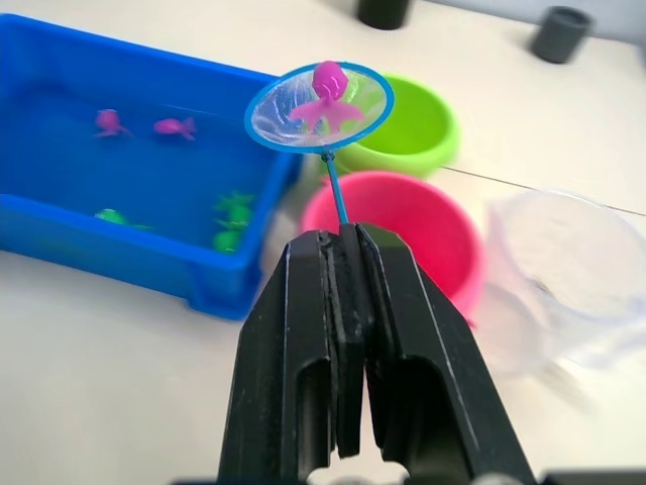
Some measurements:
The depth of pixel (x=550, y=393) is 29 centimeters.
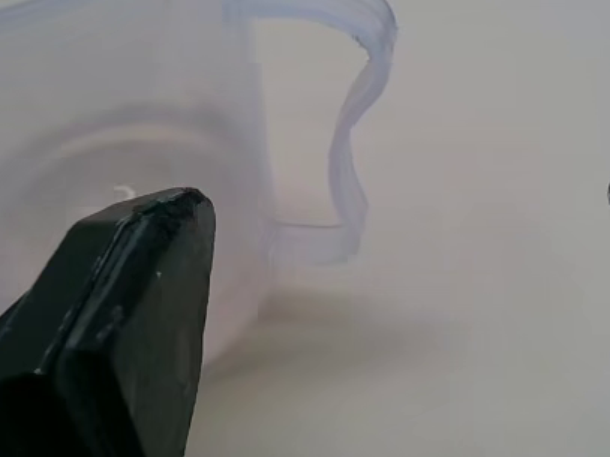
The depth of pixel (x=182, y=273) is 8 centimeters.
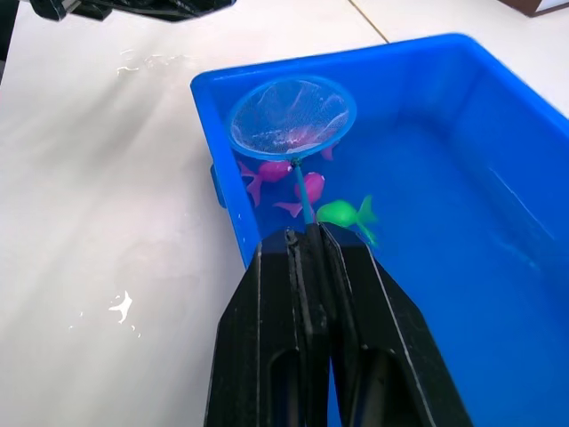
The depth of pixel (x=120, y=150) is 28 centimeters.
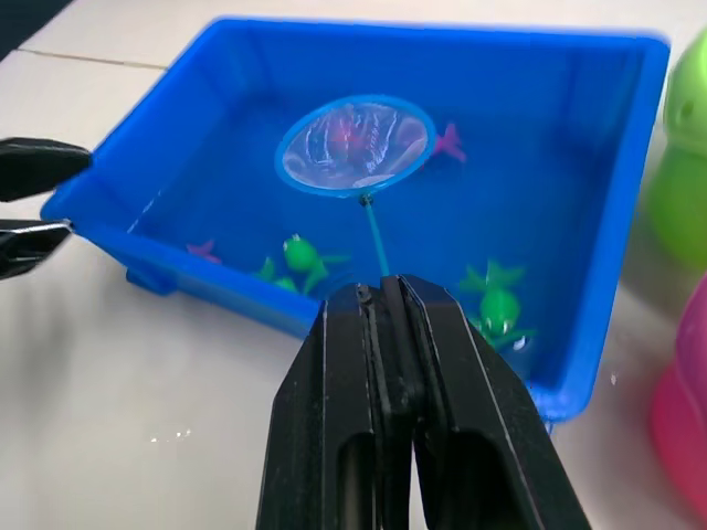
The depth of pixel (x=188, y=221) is 30 centimeters.
